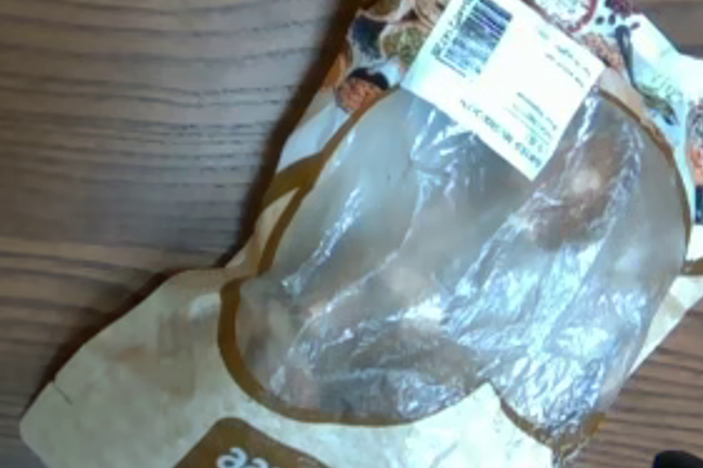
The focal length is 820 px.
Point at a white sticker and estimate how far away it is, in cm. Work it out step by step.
Position in the image: (504, 71)
Edges: (436, 24), (569, 121)
Span in the image = √((569 - 436)² + (121 - 24)²) = 165 px
True span ≈ 4.5 cm
Depth = focal length · true span / span in the image = 820 · 4.5 / 165 = 22.4 cm
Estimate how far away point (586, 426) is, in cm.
23.7
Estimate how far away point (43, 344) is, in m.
0.262
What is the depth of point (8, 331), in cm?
26.1
